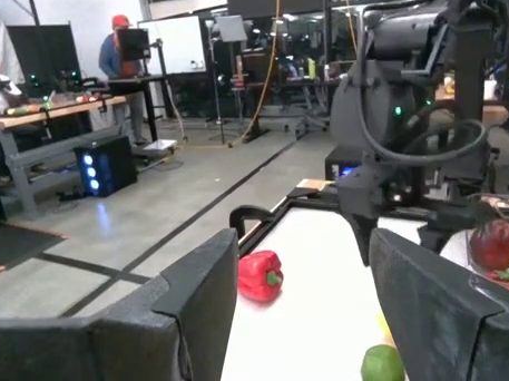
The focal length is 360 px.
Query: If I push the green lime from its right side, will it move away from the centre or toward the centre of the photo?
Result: toward the centre
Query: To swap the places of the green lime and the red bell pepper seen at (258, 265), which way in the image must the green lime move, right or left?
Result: left
